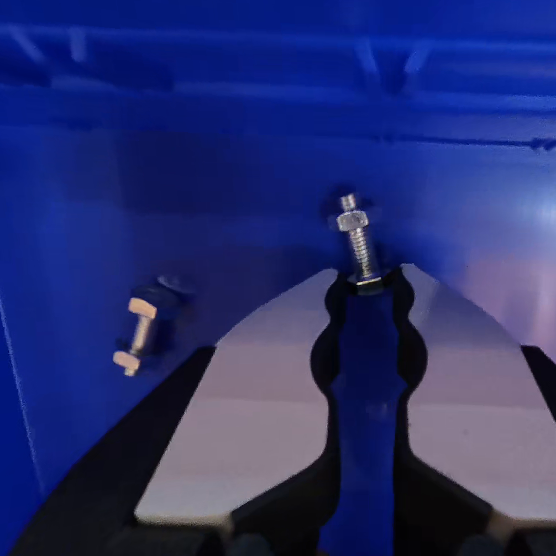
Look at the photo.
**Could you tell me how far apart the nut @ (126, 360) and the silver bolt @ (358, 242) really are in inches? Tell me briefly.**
As the crow flies, the nut @ (126, 360) to the silver bolt @ (358, 242) is 3.3 inches.

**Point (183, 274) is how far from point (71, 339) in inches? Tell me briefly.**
Point (71, 339) and point (183, 274) sit about 2.0 inches from each other.

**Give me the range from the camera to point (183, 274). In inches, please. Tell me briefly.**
From the viewpoint of this photo, point (183, 274) is 6.3 inches away.

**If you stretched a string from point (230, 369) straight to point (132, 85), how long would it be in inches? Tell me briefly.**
Going straight from point (230, 369) to point (132, 85) covers 2.3 inches.

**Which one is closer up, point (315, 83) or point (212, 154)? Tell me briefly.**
Of point (315, 83) and point (212, 154), the camera is closer to point (315, 83).

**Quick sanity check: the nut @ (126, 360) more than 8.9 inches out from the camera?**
No

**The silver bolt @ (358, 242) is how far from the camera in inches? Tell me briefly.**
The depth of the silver bolt @ (358, 242) is 5.1 inches.

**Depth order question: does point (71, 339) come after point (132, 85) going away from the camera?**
Yes

